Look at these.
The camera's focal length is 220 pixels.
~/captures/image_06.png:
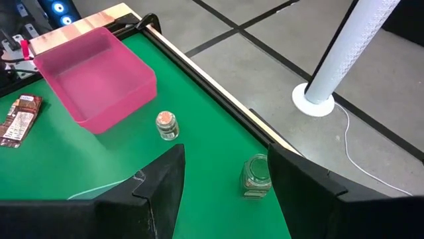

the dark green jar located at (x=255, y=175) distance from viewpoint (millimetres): 308
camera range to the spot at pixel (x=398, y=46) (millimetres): 1896
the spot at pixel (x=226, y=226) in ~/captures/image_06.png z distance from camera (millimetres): 369
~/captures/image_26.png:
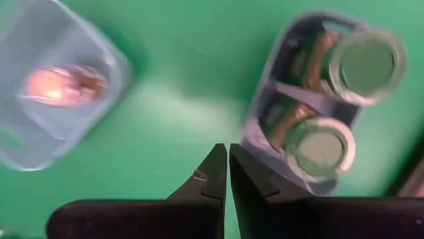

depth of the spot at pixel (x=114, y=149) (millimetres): 276
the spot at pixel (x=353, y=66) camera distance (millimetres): 129
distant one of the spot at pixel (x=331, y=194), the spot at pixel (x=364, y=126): spot at pixel (x=364, y=126)
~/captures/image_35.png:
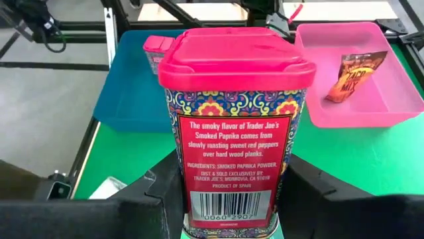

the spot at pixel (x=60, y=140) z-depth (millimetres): 1309
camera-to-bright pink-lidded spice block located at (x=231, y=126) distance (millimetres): 66
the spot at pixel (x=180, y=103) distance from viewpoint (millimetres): 63
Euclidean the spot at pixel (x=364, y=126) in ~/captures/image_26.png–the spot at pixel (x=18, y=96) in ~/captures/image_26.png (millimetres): 399
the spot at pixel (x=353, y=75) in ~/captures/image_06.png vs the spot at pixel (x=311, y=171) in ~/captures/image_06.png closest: spot at pixel (x=311, y=171) in ~/captures/image_06.png
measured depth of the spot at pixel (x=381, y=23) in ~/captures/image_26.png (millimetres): 220
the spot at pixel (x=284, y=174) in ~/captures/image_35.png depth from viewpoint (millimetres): 80
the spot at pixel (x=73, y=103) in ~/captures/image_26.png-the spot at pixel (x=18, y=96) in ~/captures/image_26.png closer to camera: spot at pixel (x=73, y=103) in ~/captures/image_26.png
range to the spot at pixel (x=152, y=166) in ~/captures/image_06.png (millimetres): 79
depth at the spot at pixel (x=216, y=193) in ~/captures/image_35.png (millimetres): 79
